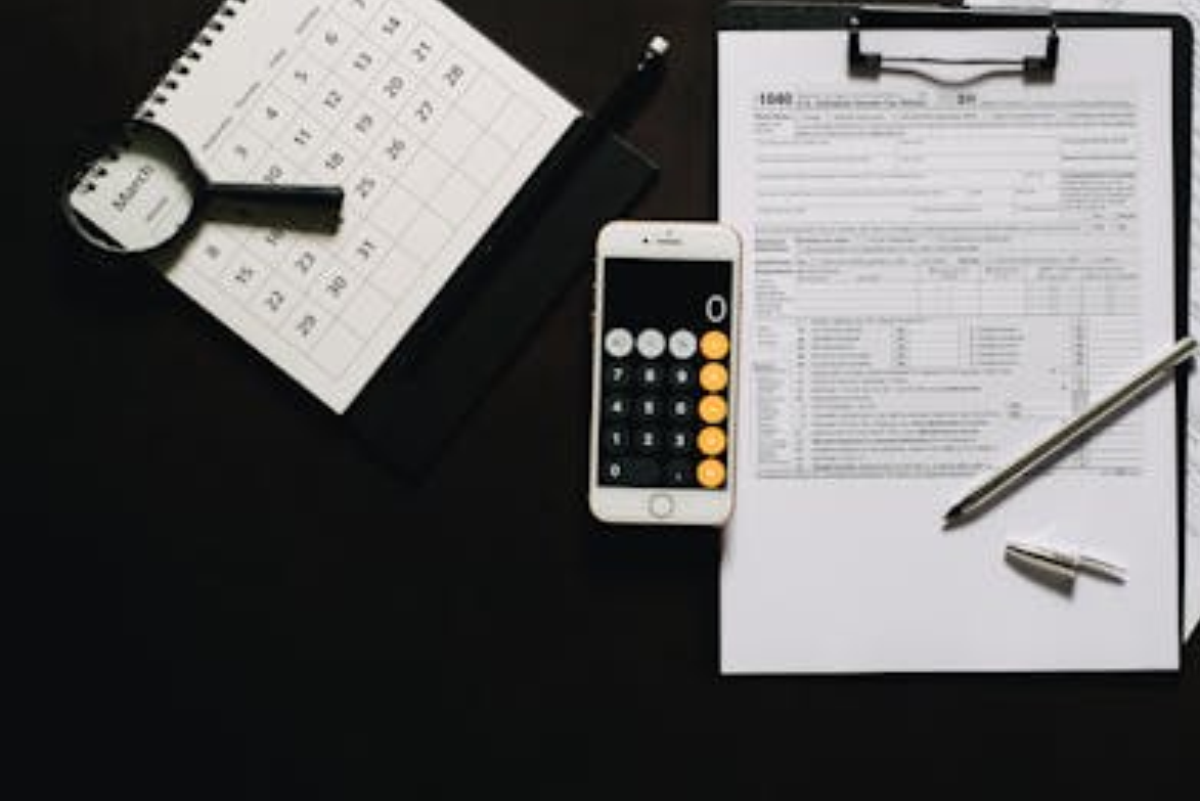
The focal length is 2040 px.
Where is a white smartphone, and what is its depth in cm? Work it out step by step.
Pixel: (664, 372)
Edges: (661, 523), (667, 222)
Apparent size = sqrt((667 - 661)^2 + (523 - 222)^2) = 301 px
True size: about 13.6 cm
Depth = focal length * true size / apparent size = 2040 * 13.6 / 301 = 92.2 cm
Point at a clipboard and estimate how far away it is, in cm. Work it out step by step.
Pixel: (894, 504)
Edges: (900, 670), (943, 7)
Apparent size = sqrt((943 - 900)^2 + (670 - 7)^2) = 664 px
True size: about 30.4 cm
Depth = focal length * true size / apparent size = 2040 * 30.4 / 664 = 93.4 cm
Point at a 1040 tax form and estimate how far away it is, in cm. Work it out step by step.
Pixel: (946, 351)
Edges: (928, 670), (959, 32)
Apparent size = sqrt((959 - 928)^2 + (670 - 32)^2) = 639 px
True size: about 29.5 cm
Depth = focal length * true size / apparent size = 2040 * 29.5 / 639 = 94.2 cm
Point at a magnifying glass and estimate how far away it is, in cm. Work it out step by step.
Pixel: (176, 194)
Edges: (62, 188), (339, 204)
Apparent size = sqrt((339 - 62)^2 + (204 - 188)^2) = 277 px
True size: about 12.6 cm
Depth = focal length * true size / apparent size = 2040 * 12.6 / 277 = 92.8 cm
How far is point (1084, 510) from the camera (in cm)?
94.0
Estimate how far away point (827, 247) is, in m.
0.942
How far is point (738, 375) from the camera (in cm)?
93.3
